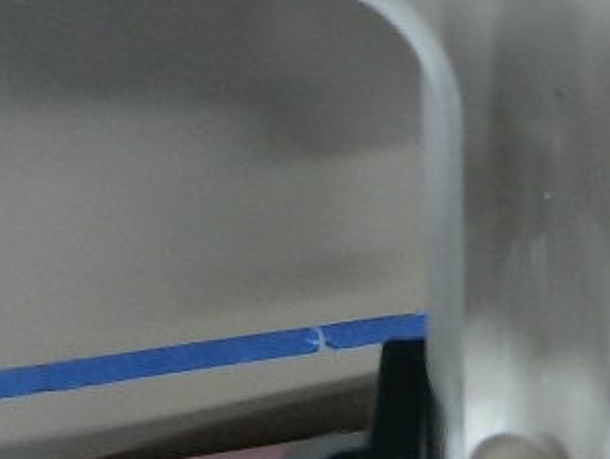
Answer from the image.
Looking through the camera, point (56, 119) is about 19 centimetres away.
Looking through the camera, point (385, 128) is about 20 centimetres away.
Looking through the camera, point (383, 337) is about 23 centimetres away.
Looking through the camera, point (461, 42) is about 14 centimetres away.
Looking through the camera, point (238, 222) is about 21 centimetres away.
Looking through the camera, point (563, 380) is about 15 centimetres away.
